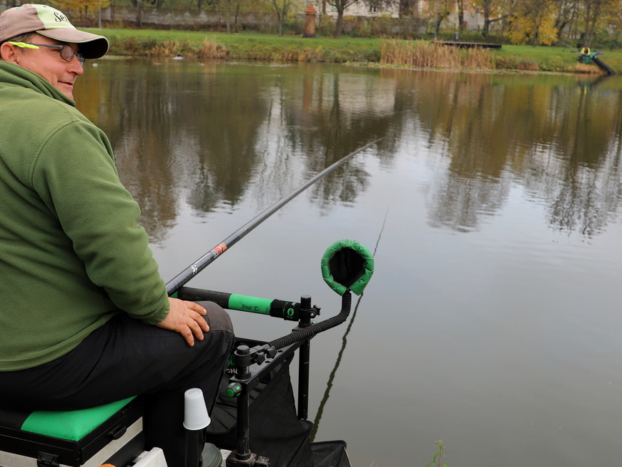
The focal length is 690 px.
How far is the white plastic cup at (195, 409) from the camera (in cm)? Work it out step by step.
Edges: (196, 387), (196, 430)
True size ≈ 10.7 cm
Size in pixels = 430 - 387 = 43 px
Distance from the camera = focal length * true size / size in pixels = 690 * 10.7 / 43 = 171.7 cm
